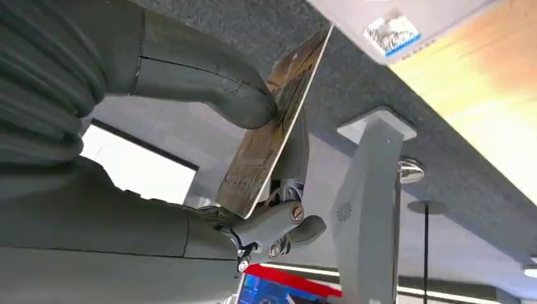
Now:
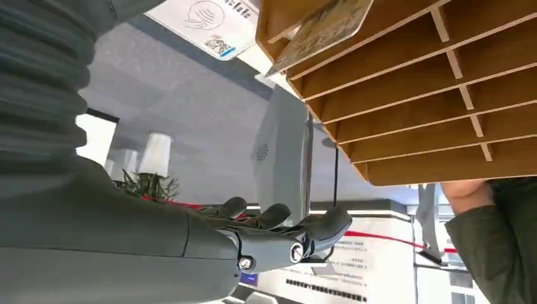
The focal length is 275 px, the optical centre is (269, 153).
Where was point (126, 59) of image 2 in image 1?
[214, 111]
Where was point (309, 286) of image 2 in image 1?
out of view
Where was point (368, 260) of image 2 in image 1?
out of view
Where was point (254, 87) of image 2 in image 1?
[335, 140]
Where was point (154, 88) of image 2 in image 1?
[234, 139]
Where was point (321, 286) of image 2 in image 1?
out of view
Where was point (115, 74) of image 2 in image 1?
[202, 125]
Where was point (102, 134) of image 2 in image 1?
[183, 180]
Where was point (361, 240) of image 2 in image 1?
out of view
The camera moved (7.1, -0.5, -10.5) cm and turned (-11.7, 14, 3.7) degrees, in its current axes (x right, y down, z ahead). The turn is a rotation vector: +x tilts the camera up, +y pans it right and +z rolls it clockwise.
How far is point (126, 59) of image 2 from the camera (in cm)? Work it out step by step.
Match in image 1: (214, 111)
Lens distortion: small
Corrected for the turn = (214, 111) rotated by (11.7, -14, -3.7) degrees = (128, 51)
Parallax in y = 51 − 59 = -8 px, too small to triangulate
Estimated depth ≈ 166.0 cm
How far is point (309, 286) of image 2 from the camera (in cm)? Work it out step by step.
Match in image 1: out of view, so can't triangulate
Estimated depth ≈ 599.0 cm
